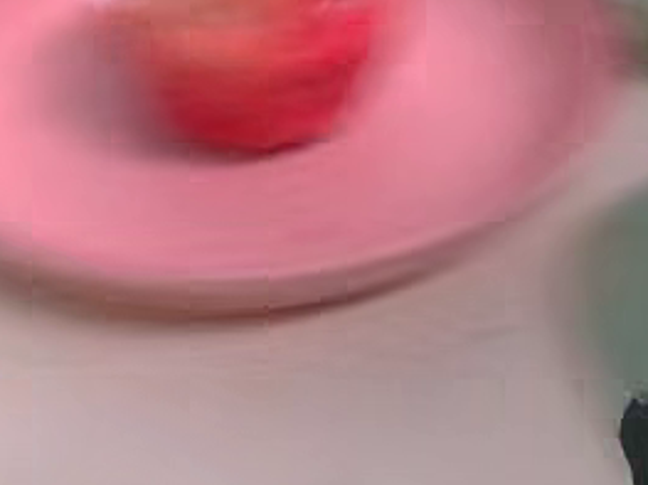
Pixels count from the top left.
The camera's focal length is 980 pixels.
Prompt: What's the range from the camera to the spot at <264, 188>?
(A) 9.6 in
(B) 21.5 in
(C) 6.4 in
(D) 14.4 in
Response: (A)

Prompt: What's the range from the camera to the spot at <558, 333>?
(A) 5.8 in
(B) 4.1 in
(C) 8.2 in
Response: (C)

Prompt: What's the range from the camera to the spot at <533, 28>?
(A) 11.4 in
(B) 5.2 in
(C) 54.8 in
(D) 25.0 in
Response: (A)

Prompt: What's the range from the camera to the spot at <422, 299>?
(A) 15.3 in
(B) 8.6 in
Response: (B)

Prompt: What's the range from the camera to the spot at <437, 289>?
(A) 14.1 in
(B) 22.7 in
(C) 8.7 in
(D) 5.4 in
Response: (C)

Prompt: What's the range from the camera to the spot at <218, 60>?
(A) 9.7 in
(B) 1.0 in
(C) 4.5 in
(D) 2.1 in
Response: (A)

